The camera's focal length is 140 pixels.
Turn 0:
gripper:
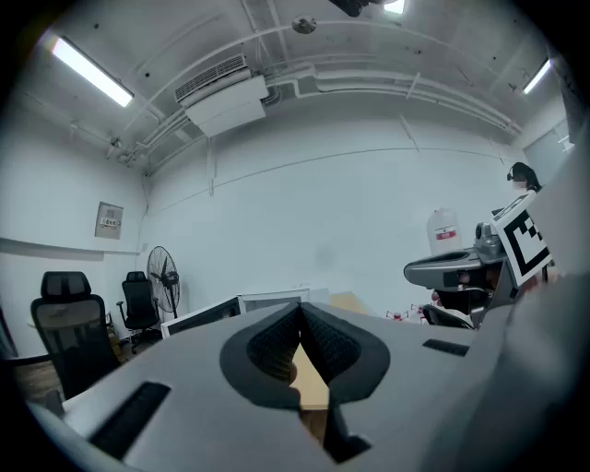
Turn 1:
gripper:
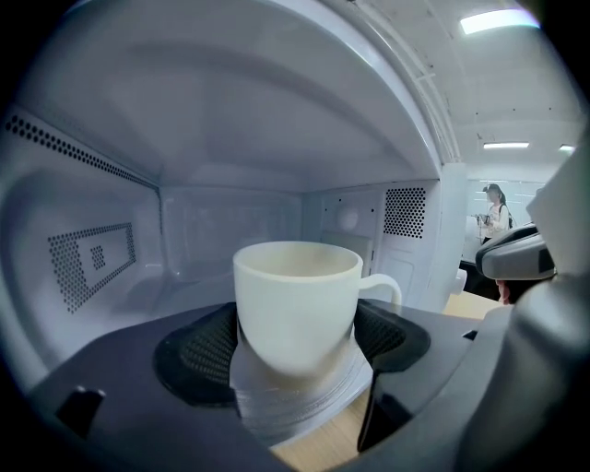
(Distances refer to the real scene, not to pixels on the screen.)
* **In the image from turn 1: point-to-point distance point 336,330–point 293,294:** 0.03 m
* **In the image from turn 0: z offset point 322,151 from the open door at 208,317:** 0.99 m
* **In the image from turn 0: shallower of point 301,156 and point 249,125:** point 301,156
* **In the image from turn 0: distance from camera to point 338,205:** 1.27 m
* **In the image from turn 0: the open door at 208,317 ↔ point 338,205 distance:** 1.26 m
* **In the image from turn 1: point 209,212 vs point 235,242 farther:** point 235,242
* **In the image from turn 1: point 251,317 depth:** 0.06 m
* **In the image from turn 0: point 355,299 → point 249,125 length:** 2.42 m
